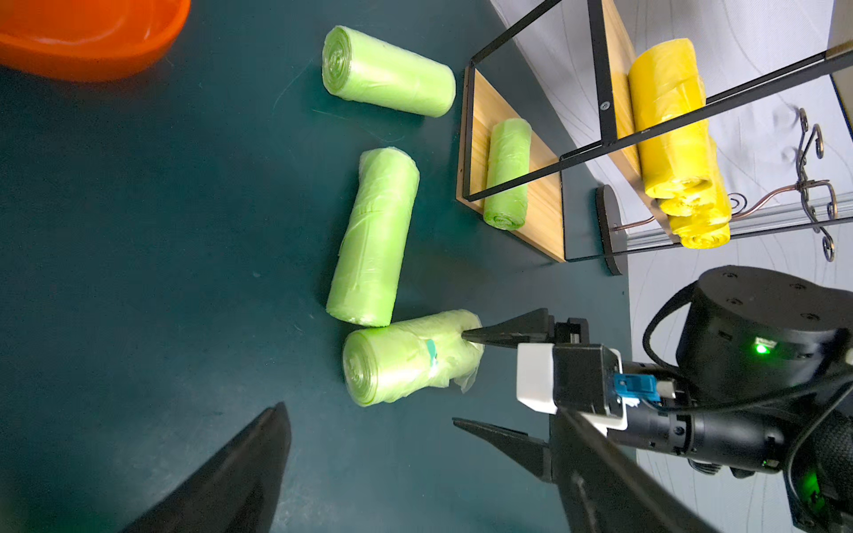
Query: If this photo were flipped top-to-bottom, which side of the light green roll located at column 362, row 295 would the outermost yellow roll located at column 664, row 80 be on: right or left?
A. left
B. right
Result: B. right
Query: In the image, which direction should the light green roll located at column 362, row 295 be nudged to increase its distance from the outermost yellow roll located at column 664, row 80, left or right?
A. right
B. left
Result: B. left
